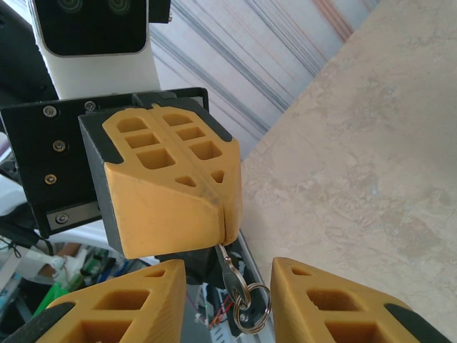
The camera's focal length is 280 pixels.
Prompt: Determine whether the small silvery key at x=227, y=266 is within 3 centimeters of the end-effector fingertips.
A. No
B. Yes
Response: B.

